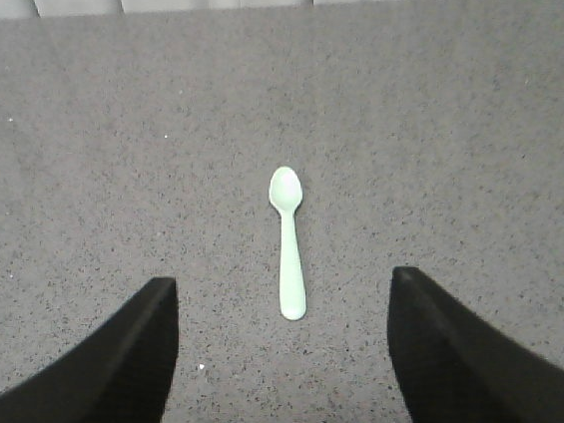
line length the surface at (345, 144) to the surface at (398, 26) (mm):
236
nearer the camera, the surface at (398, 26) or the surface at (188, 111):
surface at (188, 111)
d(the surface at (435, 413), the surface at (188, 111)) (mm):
518
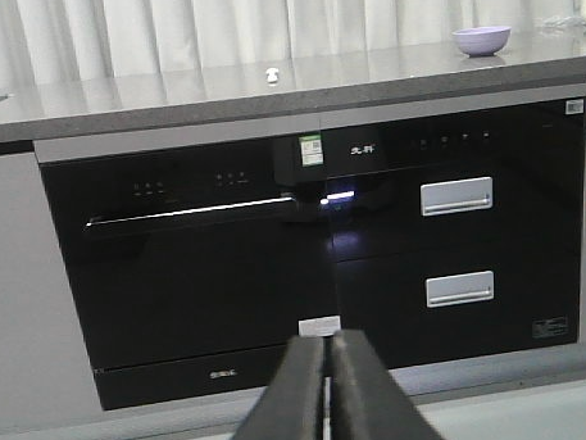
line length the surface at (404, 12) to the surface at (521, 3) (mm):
350
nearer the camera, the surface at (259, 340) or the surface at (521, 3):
surface at (259, 340)
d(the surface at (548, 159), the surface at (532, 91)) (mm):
163
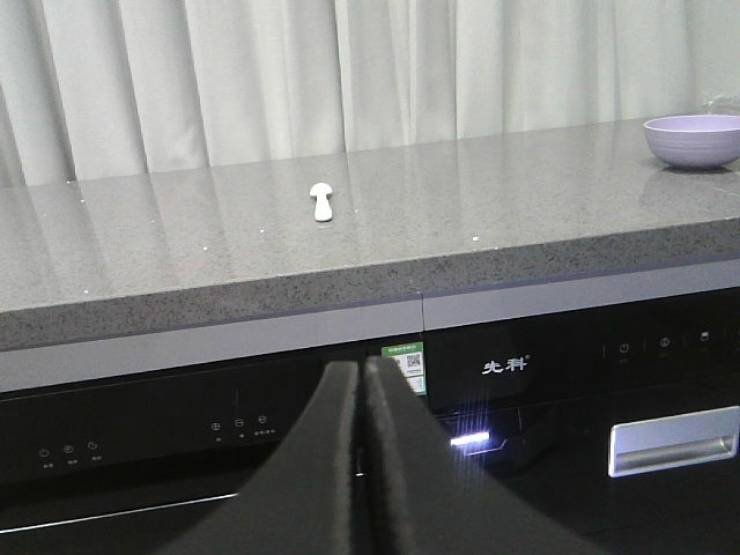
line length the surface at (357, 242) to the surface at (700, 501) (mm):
553
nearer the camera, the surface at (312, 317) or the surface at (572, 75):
surface at (312, 317)
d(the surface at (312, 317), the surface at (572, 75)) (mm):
863
